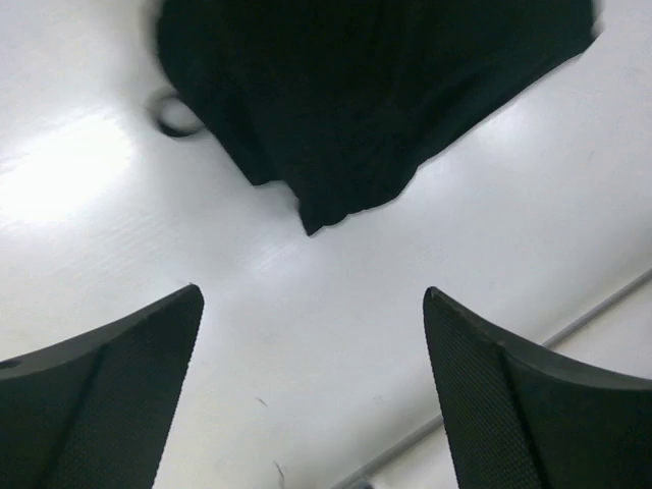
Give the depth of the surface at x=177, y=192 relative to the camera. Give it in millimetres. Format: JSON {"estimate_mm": 267}
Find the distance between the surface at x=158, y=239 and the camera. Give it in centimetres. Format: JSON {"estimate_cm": 27.4}
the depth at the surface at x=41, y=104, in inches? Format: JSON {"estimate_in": 8.9}
